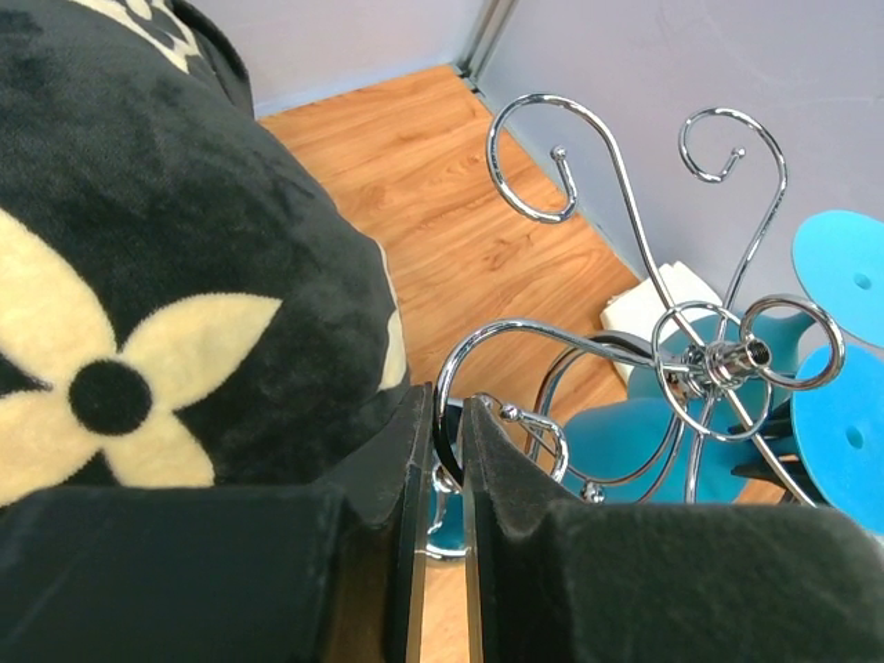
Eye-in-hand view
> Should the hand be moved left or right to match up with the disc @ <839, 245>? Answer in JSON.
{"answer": "right"}
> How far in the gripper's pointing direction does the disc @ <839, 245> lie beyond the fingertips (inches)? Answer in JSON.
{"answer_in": 4.8}
